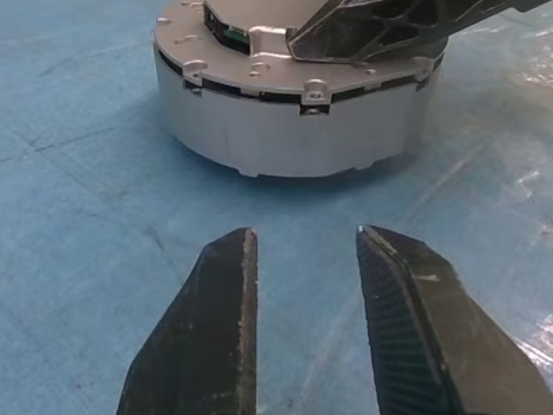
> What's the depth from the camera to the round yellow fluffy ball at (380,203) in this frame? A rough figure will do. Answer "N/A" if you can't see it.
N/A
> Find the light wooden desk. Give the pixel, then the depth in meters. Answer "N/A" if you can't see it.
N/A
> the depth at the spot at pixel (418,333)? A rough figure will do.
0.07 m
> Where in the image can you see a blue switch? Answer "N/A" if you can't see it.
N/A
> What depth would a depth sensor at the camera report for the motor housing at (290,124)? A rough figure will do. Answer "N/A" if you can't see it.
0.15 m
